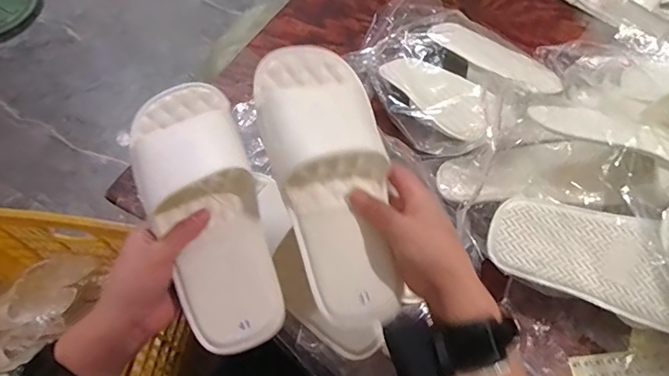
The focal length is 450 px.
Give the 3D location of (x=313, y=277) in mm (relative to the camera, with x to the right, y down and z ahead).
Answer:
(-19, 80, 404)

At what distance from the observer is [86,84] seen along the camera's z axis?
69.60 inches

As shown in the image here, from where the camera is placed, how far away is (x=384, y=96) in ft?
2.11

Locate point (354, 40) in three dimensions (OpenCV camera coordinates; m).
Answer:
(0.036, -0.259, 0.789)

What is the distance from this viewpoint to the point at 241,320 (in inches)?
15.47

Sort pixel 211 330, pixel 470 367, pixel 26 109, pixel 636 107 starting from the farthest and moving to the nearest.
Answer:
1. pixel 26 109
2. pixel 636 107
3. pixel 211 330
4. pixel 470 367

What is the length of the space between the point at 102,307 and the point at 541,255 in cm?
43.7

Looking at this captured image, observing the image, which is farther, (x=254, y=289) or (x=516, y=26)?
(x=516, y=26)

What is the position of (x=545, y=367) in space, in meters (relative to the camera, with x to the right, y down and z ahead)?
(0.234, 0.199, 0.499)

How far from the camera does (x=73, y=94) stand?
1749mm

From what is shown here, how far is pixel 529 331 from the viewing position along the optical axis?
1.693 feet

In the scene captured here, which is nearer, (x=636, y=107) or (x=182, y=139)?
(x=182, y=139)

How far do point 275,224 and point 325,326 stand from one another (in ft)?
0.44

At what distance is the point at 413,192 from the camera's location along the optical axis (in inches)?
15.64

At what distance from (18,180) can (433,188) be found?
1.38 meters

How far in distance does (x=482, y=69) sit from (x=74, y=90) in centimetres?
167.6

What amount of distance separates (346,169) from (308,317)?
7.91 inches

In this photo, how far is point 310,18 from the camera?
0.81m

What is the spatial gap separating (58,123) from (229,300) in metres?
1.70

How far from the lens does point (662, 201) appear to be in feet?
1.54

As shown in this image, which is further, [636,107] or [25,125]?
[25,125]

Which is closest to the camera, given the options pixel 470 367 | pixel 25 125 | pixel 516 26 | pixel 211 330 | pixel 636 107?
pixel 470 367

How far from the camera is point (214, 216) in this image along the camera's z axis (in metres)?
0.41
